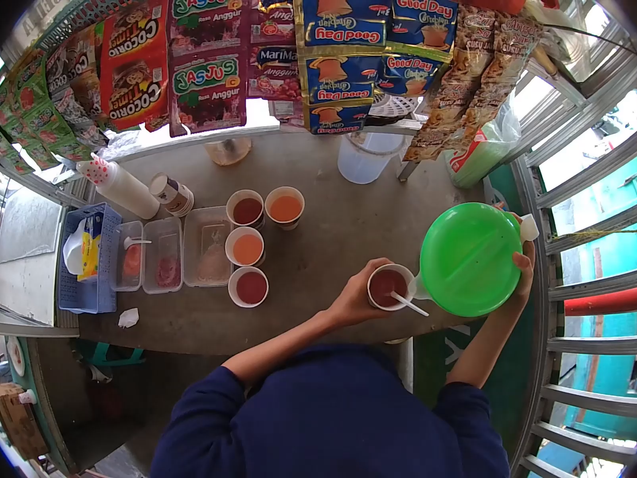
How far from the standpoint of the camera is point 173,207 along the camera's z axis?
49.7cm

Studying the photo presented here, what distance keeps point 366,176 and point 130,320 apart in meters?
0.667

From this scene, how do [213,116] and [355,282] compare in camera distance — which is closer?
[213,116]

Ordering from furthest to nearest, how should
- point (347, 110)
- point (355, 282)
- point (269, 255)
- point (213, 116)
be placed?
point (269, 255) > point (355, 282) > point (347, 110) > point (213, 116)

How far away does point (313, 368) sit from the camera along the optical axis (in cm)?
33.0

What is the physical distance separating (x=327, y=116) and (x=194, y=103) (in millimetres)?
174

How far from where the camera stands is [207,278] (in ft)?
1.647

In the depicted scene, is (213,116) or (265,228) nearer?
(213,116)

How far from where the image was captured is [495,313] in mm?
314

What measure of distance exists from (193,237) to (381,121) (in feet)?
1.498

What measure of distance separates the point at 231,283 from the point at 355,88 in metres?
0.371

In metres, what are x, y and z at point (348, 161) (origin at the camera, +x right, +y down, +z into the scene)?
(0.064, -0.166, 0.506)

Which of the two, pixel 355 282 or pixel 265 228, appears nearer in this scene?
pixel 355 282

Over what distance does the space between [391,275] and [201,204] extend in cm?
47.3

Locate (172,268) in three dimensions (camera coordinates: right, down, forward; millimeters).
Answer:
(-342, 68, 499)

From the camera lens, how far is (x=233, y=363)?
0.327m

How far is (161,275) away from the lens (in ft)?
1.624

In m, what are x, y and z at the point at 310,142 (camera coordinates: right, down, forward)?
(-0.022, -0.250, 0.601)

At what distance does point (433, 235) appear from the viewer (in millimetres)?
302

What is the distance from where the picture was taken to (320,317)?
36.5cm

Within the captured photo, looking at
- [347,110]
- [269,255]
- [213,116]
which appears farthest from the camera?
[269,255]

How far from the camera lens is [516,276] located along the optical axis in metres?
0.252

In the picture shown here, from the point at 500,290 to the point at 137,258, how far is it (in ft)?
2.447
